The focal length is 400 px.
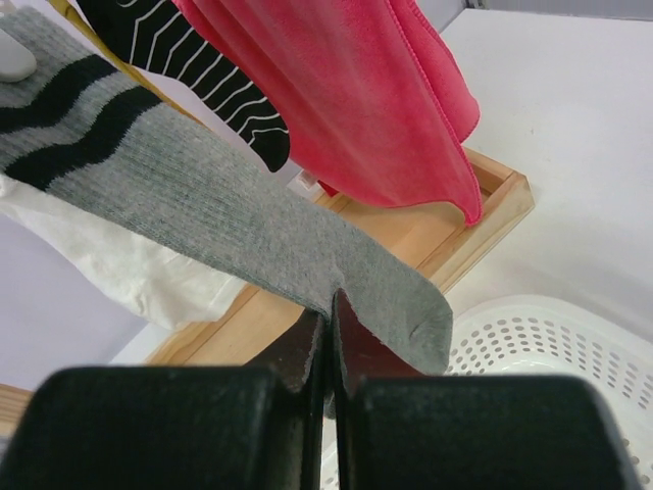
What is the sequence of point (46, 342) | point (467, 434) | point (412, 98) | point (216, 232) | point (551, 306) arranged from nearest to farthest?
point (467, 434)
point (216, 232)
point (551, 306)
point (412, 98)
point (46, 342)

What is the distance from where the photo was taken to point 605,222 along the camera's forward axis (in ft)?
1.280

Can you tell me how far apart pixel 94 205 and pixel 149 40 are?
0.219 m

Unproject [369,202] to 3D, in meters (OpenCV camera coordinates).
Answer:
(0.049, -0.059, 0.530)

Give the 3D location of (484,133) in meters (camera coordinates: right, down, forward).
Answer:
(0.204, -0.153, 0.537)

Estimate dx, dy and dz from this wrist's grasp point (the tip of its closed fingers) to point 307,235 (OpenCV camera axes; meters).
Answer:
(-0.008, -0.023, 0.004)

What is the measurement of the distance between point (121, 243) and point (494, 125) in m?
0.472

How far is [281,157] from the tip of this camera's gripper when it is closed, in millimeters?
198

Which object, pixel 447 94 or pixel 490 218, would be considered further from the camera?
pixel 490 218

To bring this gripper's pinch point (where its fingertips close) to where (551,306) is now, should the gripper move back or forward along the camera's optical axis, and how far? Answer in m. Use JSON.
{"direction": "forward", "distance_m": 0.144}

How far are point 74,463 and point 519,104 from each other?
604 millimetres

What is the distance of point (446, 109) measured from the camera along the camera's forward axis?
361 mm

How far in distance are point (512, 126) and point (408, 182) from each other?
7.09 inches

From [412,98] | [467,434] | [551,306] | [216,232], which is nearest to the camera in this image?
[467,434]

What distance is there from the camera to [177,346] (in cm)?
58.8

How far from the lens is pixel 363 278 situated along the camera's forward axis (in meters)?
0.171

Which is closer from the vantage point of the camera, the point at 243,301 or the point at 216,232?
the point at 216,232

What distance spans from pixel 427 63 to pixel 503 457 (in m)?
0.336

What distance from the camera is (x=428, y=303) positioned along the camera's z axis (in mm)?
193

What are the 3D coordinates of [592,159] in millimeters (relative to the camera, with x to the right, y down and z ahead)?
(283, -95, 432)

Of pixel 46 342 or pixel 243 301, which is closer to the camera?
pixel 243 301

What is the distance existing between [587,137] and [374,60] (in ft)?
0.941

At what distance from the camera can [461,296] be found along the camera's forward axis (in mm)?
431

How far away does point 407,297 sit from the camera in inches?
7.31

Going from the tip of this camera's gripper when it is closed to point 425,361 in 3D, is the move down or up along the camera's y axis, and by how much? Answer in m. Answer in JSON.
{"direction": "down", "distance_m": 0.037}

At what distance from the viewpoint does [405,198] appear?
0.492 m

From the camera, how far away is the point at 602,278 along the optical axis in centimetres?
36.5
